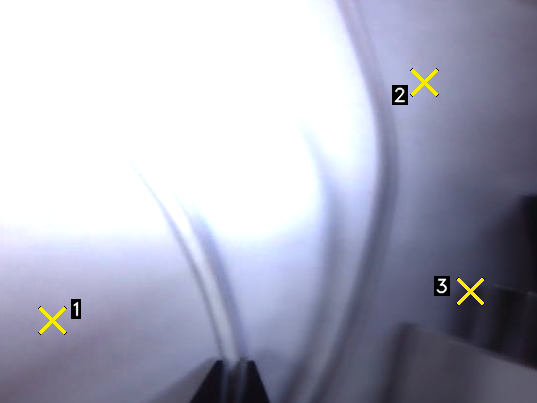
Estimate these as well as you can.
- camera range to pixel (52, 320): 3.9 inches
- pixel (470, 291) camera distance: 4.5 inches
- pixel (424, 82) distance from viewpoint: 4.5 inches
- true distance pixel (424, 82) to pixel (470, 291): 2.2 inches
